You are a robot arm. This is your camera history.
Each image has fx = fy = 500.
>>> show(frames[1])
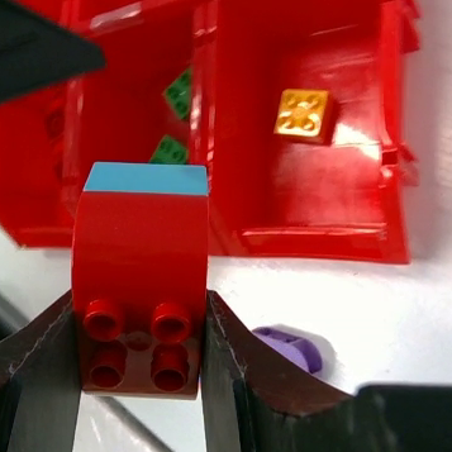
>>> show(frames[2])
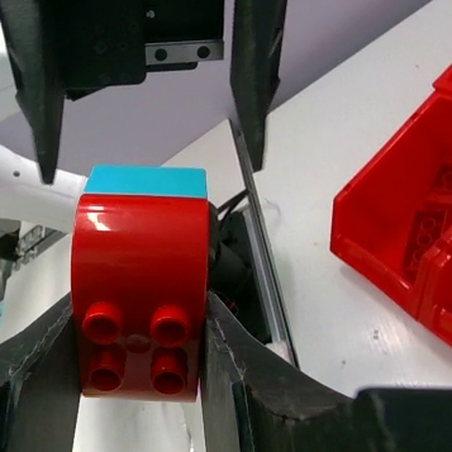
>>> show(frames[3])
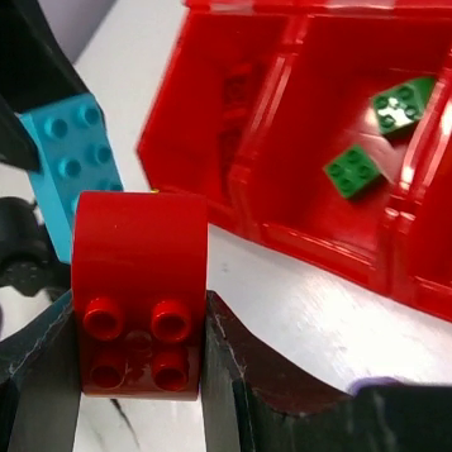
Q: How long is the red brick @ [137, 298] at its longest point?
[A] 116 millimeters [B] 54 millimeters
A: [B] 54 millimeters
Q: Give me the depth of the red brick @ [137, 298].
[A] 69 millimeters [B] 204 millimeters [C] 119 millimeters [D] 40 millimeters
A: [C] 119 millimeters
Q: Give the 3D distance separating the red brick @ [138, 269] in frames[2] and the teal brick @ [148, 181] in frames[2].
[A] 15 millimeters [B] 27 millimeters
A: [B] 27 millimeters
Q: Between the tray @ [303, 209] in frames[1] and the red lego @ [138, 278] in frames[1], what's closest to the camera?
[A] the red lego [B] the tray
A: [A] the red lego
